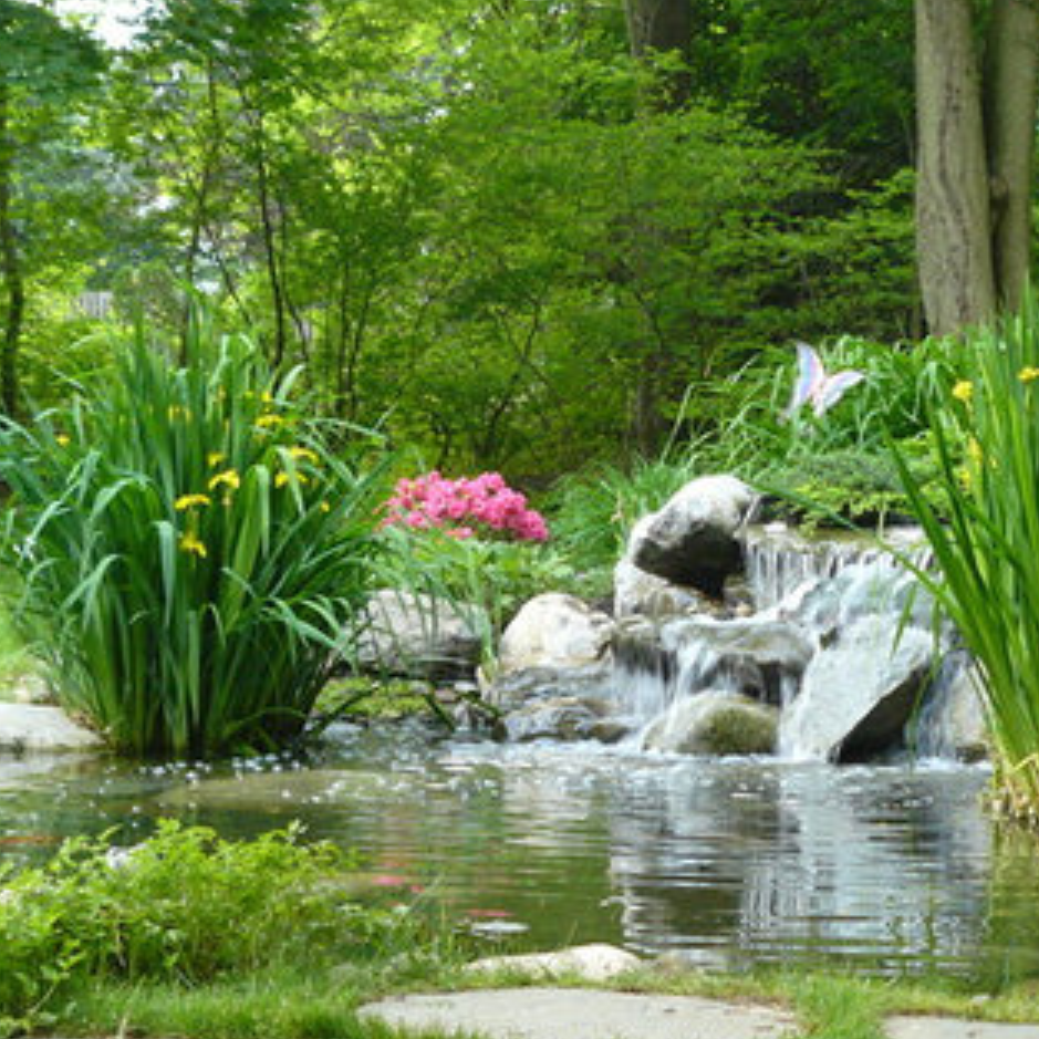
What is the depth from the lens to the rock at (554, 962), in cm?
403.1
